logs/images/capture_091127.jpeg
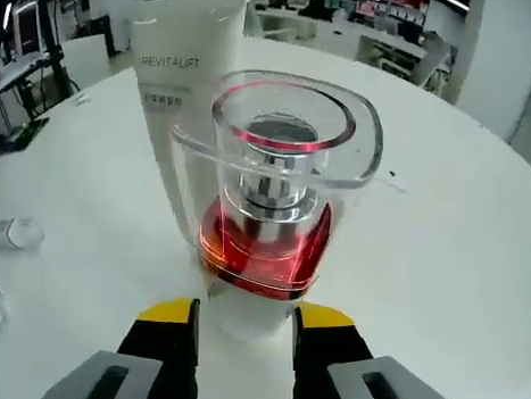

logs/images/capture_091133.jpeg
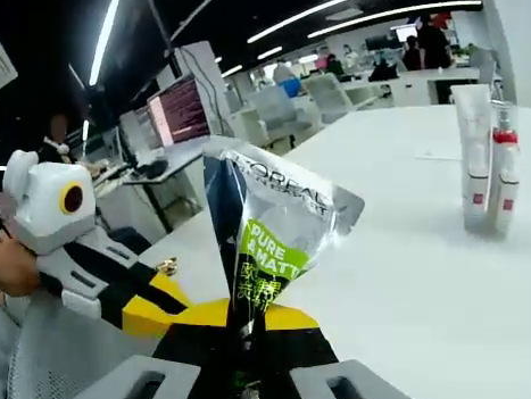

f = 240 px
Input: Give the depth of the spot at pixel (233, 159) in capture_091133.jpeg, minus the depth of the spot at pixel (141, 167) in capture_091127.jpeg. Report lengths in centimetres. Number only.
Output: -15.4
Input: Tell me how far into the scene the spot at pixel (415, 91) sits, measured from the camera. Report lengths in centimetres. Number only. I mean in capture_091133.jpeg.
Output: 175.0
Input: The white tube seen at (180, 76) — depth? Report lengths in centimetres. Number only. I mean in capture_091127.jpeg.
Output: 7.8
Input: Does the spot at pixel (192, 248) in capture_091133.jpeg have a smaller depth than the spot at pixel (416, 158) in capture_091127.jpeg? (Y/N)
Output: N
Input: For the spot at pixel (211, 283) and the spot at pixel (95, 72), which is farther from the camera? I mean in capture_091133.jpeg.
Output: spot at pixel (95, 72)
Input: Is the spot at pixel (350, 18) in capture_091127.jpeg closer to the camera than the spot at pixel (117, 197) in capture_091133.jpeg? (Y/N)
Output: N
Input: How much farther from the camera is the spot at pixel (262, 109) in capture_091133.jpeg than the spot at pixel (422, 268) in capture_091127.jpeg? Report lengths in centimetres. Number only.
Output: 260.8
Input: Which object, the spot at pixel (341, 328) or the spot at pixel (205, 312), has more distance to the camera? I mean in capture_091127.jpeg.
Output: spot at pixel (205, 312)
